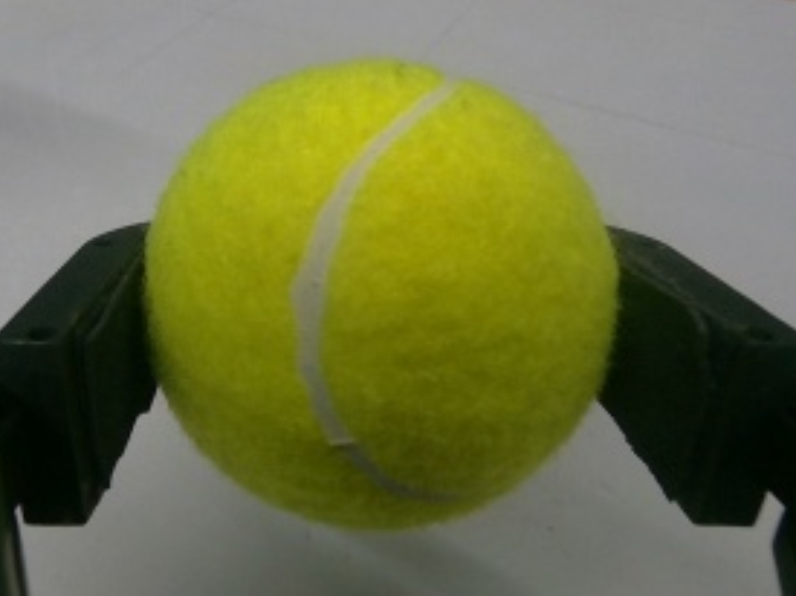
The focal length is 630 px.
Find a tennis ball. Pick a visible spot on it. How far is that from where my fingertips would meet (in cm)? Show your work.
Where the fingertips would meet: pixel (366, 285), depth ≈ 11.2 cm
Tennis ball: pixel (380, 261), depth ≈ 5.3 cm
Forward = object depth - fingertip depth = 5.3 - 11.2 = -5.9 cm
Right of the fingertips ≈ -0.4 cm
Down from the fingertips ≈ -0.5 cm
Straight-line distance = √(forward² + right² + down²) = √((-5.9)² + (-0.4)² + (-0.5)²) = 5.9 cm
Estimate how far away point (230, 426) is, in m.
0.06
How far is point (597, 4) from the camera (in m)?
0.33
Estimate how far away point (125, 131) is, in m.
0.26
